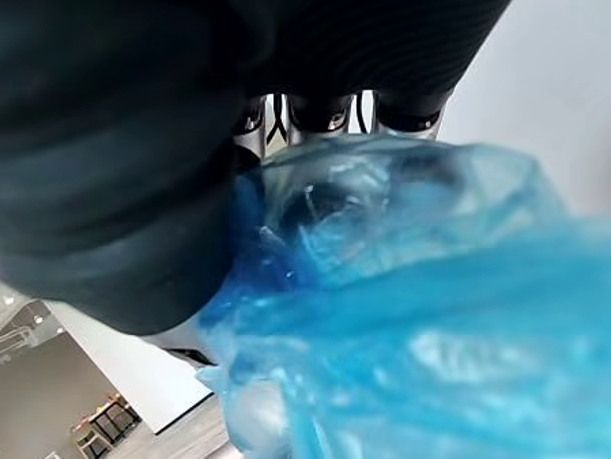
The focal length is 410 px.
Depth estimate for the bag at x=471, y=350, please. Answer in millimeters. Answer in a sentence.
Measured from the camera, the bag at x=471, y=350 is 82 mm away.
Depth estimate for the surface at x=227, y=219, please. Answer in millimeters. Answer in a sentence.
Measured from the camera, the surface at x=227, y=219 is 80 mm away.
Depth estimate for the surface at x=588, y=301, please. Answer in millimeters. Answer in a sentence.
Measured from the camera, the surface at x=588, y=301 is 87 mm away.
